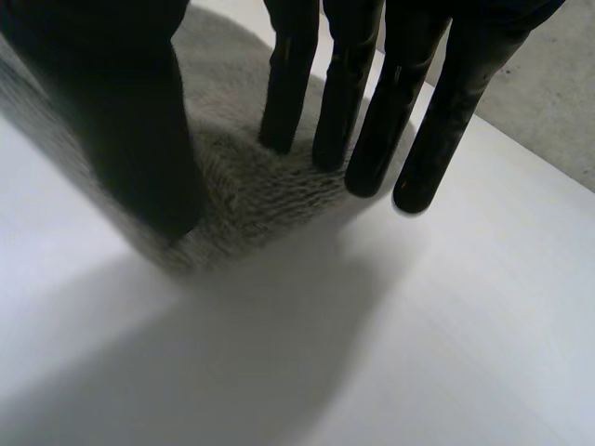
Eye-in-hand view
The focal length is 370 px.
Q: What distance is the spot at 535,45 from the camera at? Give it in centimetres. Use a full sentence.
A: From where the picture was taken, the spot at 535,45 is about 54.6 cm away.
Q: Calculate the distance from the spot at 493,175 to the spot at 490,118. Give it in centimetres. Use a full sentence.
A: The distance of the spot at 493,175 from the spot at 490,118 is about 24.3 cm.
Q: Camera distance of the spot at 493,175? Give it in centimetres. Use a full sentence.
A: The spot at 493,175 lies at roughly 42.2 cm from the camera.
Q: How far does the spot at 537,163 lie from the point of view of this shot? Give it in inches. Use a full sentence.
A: Seen from the camera, the spot at 537,163 lies at a depth of 21.3 in.
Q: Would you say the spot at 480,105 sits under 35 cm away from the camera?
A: nope
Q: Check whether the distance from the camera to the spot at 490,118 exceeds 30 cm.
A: yep
